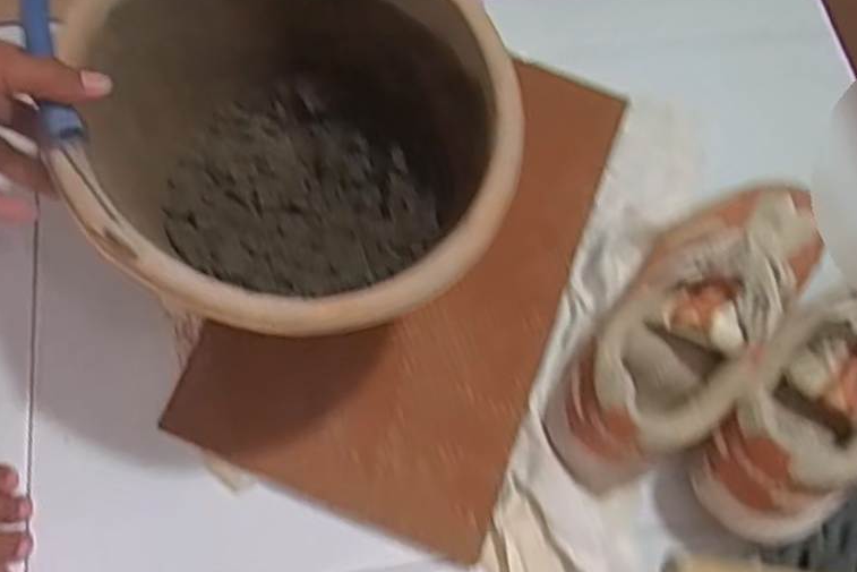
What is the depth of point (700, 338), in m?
0.548
